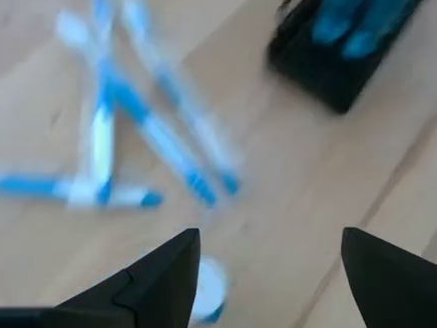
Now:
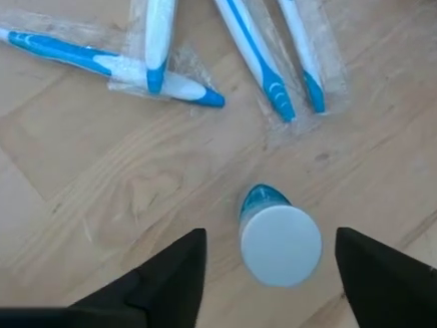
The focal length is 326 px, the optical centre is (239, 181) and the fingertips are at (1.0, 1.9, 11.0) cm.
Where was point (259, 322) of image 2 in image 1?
out of view
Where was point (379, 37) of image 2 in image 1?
[266, 134]
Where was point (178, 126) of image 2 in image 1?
[129, 225]
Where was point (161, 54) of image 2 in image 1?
[107, 173]
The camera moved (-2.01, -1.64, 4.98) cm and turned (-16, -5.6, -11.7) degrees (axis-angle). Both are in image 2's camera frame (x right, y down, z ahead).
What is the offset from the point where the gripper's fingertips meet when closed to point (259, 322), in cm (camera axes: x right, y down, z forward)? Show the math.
Same point in image 1: out of view, so can't triangulate
Depth by eye ≈ 18.5 cm
Right of the camera = (x - centre x) * depth / focal length = (259 - 239) * 18.5 / 326 = 1.1 cm
Down from the camera = (y - centre y) * depth / focal length = (322 - 181) * 18.5 / 326 = 8.0 cm
From the fingertips = (right, down, depth) - fingertips = (1.1, 8.0, 18.5) - (1.0, 1.9, 11.0) = (0.1, 6.1, 7.5) cm
Would closing now pinch that exact spot? no
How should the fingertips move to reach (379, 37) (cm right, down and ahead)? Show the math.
Same point in image 1: (266, 134)
Lens distortion: small
With the camera's turn undone = (266, 134) rotated by (16, 5.6, 11.7) degrees = (322, 44)
Shift in x = 322 - 379 = -57 px
Pixels from centre = 322 - 239 = 83 px
Depth = (focal length * move right - pixels from centre * move ahead) / shift = (326 * (-2.01) - 83 * 4.98) / (-57) = (-655.26 - 413.34) / (-57) = -1068.6 / (-57) = 18.7 cm
Right of the camera ≈ 8.2 cm
Down from the camera ≈ -8.4 cm
From the fingertips = (right, down, depth) - fingertips = (8.2, -8.4, 18.7) - (1.0, 1.9, 11.0) = (7.2, -10.3, 7.7) cm
Would closing now pinch that exact spot? no
